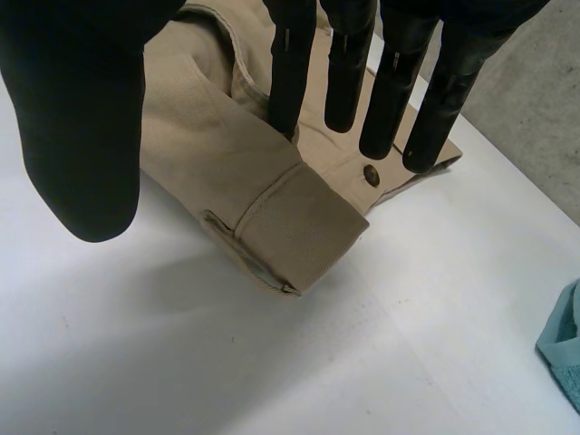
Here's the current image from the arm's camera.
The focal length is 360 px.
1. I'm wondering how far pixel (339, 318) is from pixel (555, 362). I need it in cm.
I'd say 17.7 cm.
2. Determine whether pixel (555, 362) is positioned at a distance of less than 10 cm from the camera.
No
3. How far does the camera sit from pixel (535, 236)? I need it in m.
It's roughly 0.431 m from the lens.
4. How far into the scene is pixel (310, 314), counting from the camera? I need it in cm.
The depth is 18.7 cm.
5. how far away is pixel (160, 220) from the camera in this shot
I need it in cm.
I'd estimate 18.3 cm.
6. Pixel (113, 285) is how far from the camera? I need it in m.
About 0.151 m from the camera.
